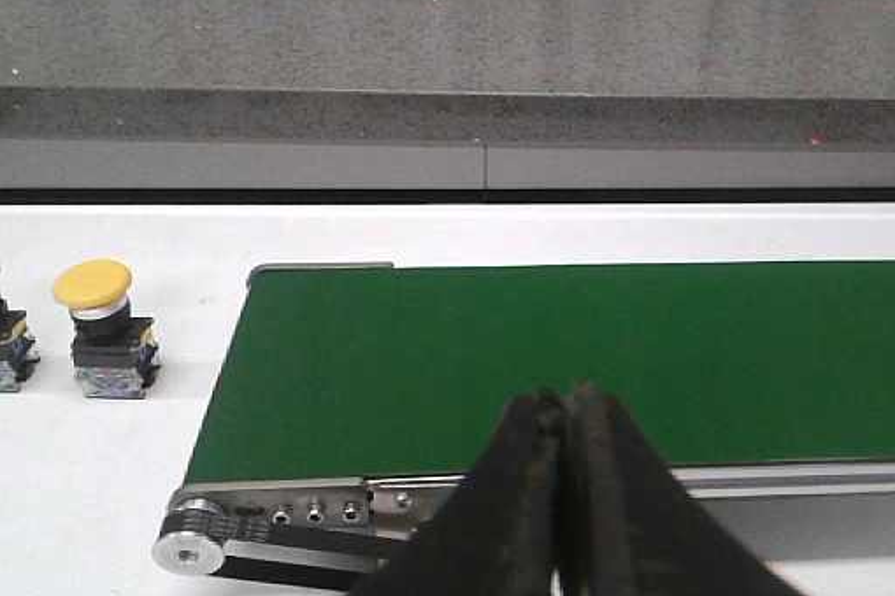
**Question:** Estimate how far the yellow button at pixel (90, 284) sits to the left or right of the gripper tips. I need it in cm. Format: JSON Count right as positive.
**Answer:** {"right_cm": -24.3}

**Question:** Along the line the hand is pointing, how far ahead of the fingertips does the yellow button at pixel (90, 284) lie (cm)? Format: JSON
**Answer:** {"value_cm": 33.2}

